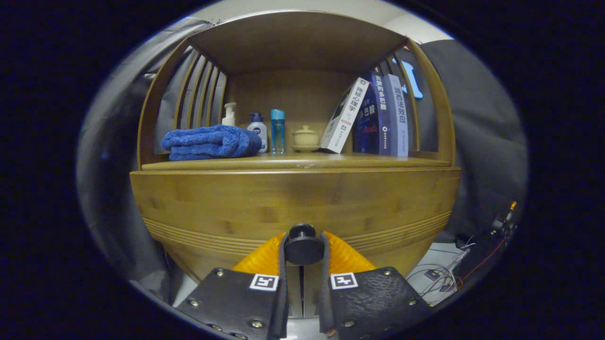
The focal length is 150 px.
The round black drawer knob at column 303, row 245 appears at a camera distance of 11.9 centimetres.
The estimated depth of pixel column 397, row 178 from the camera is 16.6 centimetres.
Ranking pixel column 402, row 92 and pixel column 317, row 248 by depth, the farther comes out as pixel column 402, row 92.
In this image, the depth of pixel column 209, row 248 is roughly 16.0 centimetres.
